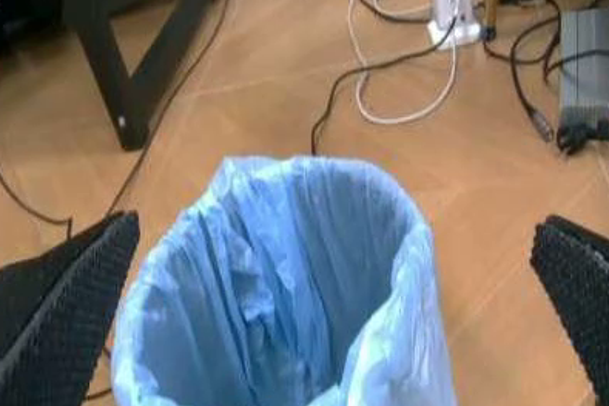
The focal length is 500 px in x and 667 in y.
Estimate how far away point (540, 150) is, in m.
0.765
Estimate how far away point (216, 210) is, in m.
0.440
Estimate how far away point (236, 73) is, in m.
1.210
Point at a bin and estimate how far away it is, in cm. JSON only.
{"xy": [290, 360], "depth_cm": 52.3}
